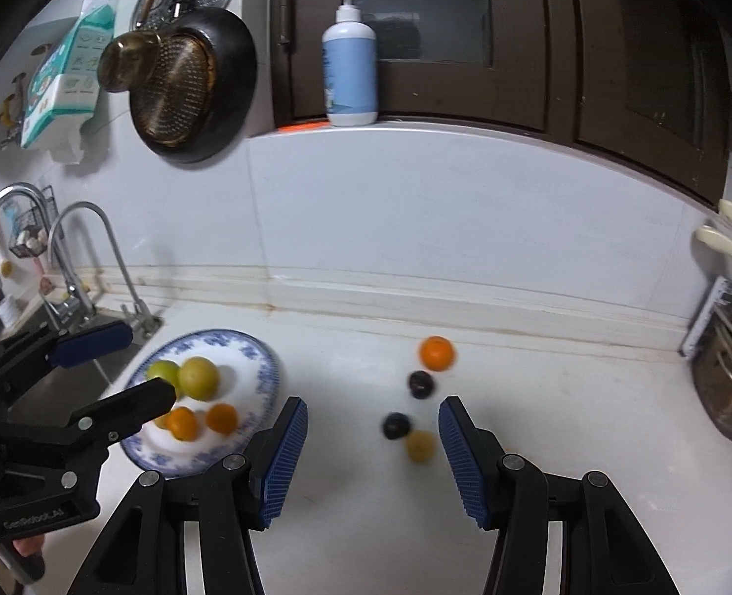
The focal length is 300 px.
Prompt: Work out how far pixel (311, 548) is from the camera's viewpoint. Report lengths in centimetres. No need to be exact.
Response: around 18 cm

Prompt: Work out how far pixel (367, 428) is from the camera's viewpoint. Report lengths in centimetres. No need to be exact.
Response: around 28 cm

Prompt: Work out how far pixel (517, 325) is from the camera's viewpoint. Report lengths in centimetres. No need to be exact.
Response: around 38 cm

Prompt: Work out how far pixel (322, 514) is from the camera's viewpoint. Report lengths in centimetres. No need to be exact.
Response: around 20 cm

